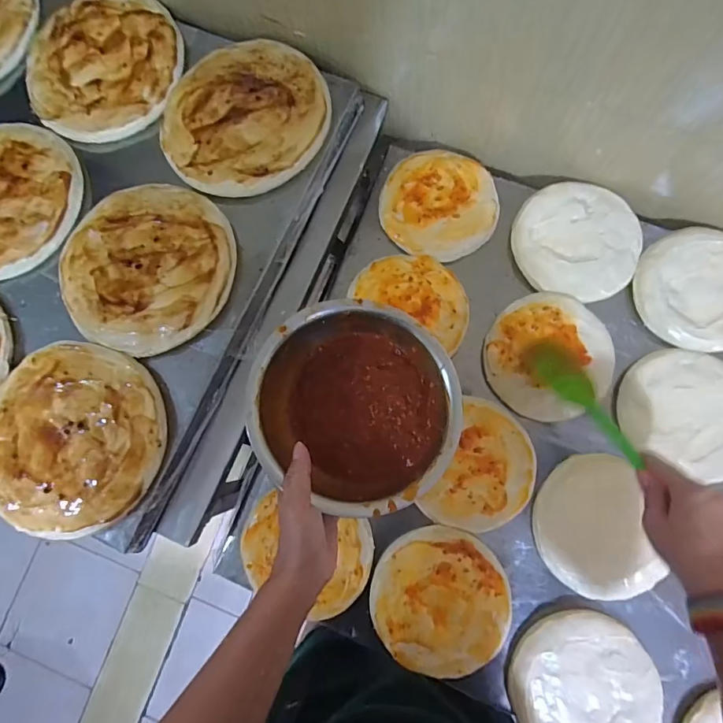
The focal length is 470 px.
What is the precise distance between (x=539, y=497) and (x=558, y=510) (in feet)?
0.082

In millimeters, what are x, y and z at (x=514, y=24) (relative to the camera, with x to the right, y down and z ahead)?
(147, -324, 447)

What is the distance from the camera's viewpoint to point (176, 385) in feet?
1.714

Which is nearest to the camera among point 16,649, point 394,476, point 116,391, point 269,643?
point 269,643

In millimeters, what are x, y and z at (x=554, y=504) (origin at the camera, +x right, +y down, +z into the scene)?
(227, 168, 548)

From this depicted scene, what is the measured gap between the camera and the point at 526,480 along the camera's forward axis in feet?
1.737

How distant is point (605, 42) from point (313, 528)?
19.56 inches

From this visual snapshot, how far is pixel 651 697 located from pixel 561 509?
198mm

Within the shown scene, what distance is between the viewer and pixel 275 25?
560 mm

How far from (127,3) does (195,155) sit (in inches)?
9.24

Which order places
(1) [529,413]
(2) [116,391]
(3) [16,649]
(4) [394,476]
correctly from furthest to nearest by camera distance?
1. (3) [16,649]
2. (1) [529,413]
3. (2) [116,391]
4. (4) [394,476]

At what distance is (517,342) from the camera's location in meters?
0.551

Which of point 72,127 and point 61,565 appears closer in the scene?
point 72,127

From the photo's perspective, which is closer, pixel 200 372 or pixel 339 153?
pixel 200 372

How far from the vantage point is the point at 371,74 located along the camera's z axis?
57.8 cm

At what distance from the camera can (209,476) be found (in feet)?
1.831

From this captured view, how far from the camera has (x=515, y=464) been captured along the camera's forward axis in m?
0.534

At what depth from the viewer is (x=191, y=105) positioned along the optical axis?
56.2 cm

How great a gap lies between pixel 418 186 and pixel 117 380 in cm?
42.7

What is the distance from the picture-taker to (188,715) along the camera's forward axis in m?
0.319

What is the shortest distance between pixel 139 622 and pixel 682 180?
60.32 inches

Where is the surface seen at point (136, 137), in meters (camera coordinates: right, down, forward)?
(-0.287, -0.286, 0.594)

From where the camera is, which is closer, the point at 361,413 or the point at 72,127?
the point at 361,413
